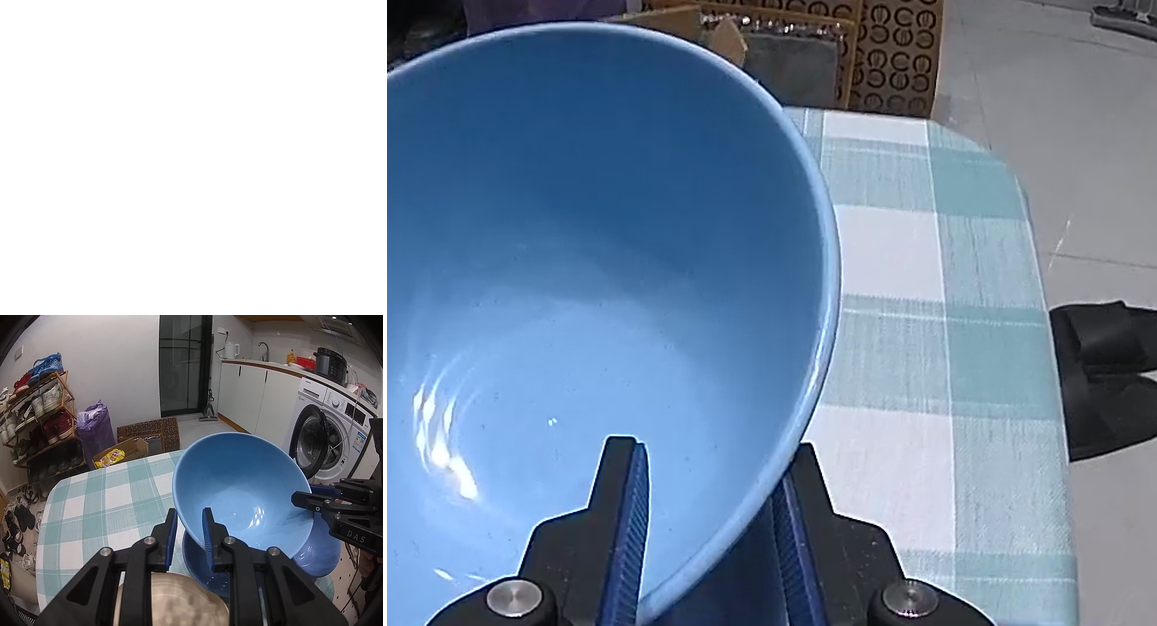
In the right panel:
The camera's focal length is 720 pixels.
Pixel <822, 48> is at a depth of 106.3 centimetres.
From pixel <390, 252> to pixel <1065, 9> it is 192.2 centimetres.
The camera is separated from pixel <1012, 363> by 36.9 centimetres.
